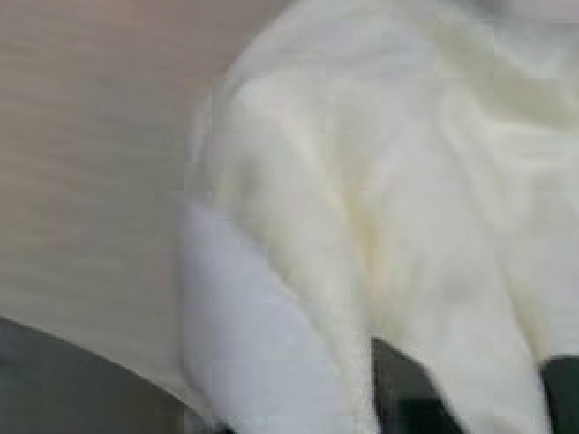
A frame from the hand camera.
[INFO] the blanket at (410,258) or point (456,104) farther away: point (456,104)
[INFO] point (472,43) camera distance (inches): 6.3
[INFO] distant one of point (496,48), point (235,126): point (496,48)
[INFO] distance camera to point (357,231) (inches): 4.4
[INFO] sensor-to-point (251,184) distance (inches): 4.4
